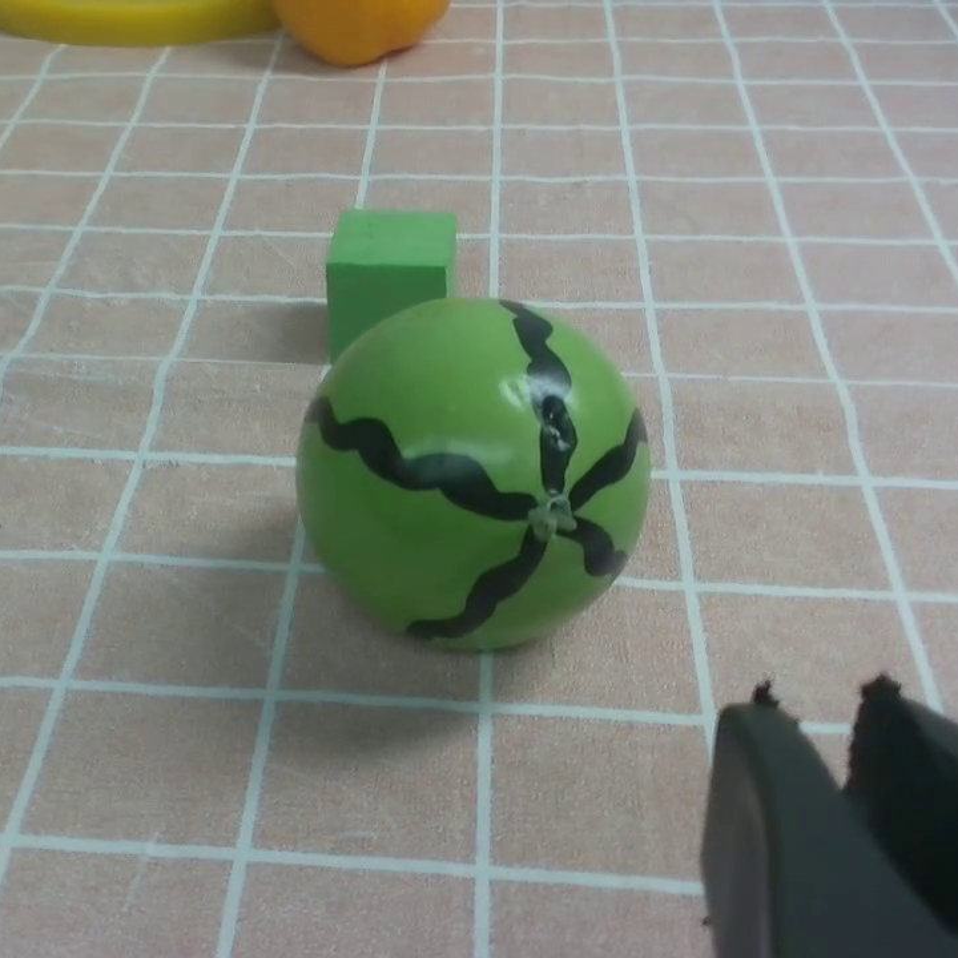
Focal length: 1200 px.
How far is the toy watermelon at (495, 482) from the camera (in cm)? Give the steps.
Physical size ≈ 7.4 cm
Opposite edges: (310, 406), (636, 540)
Apparent size = √((636 − 310)² + (540 − 406)²) = 352 px
Depth = focal length × physical size ÷ apparent size = 1200 × 7.4 ÷ 352 = 25.2 cm
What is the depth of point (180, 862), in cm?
25.0
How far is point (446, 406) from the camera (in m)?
0.237
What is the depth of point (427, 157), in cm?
46.6
